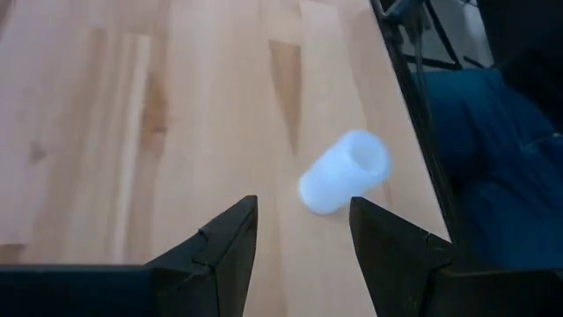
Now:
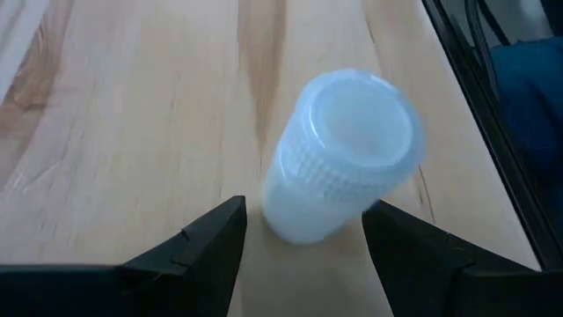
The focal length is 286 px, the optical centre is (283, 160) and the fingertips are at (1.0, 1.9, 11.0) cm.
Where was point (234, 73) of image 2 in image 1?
[273, 107]
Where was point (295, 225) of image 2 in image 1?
[319, 202]
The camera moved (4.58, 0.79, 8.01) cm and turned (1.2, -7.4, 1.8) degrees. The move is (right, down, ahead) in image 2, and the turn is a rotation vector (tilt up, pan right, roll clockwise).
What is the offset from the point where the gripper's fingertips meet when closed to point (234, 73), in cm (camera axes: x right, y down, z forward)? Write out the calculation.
In image 1: (273, 107)
Lens distortion: small
Corrected for the turn = (273, 107) rotated by (-1.2, 7.4, -1.8) degrees = (308, 113)
Parallax in x = 308 - 234 = 74 px
Pixels from centre = 308 - 283 = 25 px
Depth = (focal length * move right - pixels from centre * move ahead) / parallax = (286 * 4.58 - 25 * 8.01) / 74 = (1309.88 - 200.25) / 74 = 1109.63 / 74 = 15.0 cm
Right of the camera = (x - centre x) * depth / focal length = (234 - 283) * 15.0 / 286 = -2.6 cm
Down from the camera = (y - centre y) * depth / focal length = (73 - 160) * 15.0 / 286 = -4.6 cm
Offset = (right, down, depth) - fingertips = (-2.6, -4.6, 15.0) - (1.0, 1.9, 11.0) = (-3.6, -6.5, 4.0) cm
Between the fingers? no
